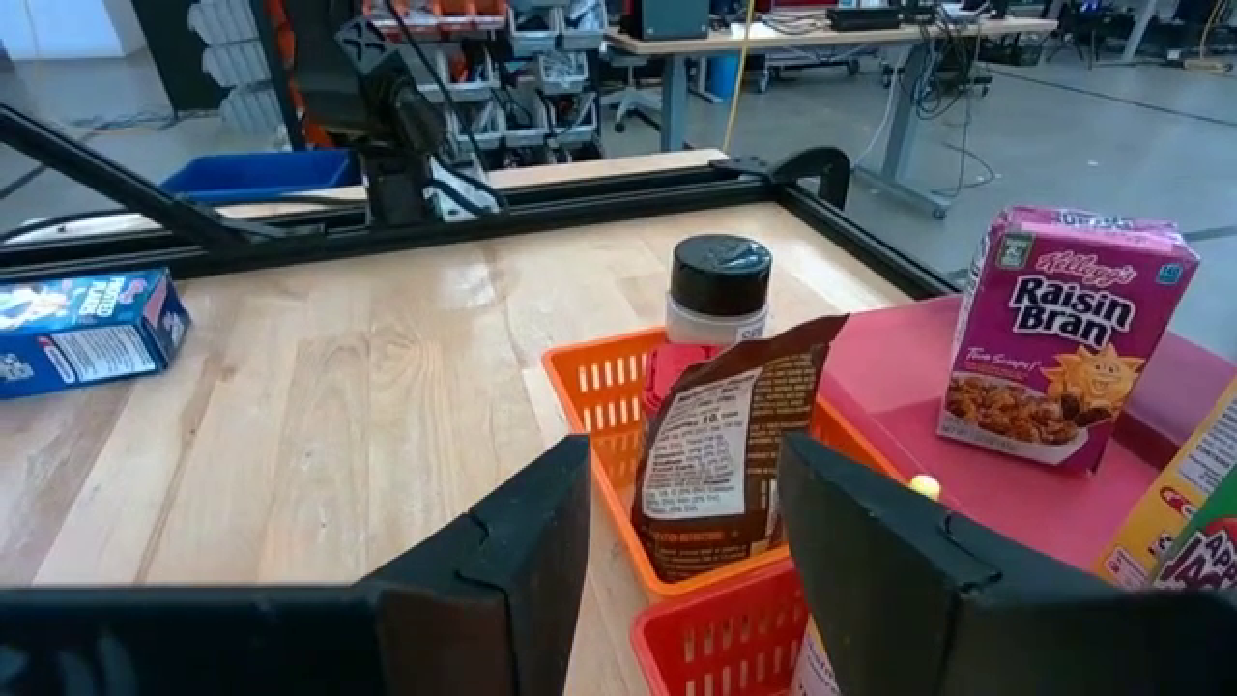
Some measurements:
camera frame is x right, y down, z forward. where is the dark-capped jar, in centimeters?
(4.2, -2.5, 26.7)
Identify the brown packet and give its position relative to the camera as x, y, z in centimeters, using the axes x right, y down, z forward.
(3.3, 3.8, 22.8)
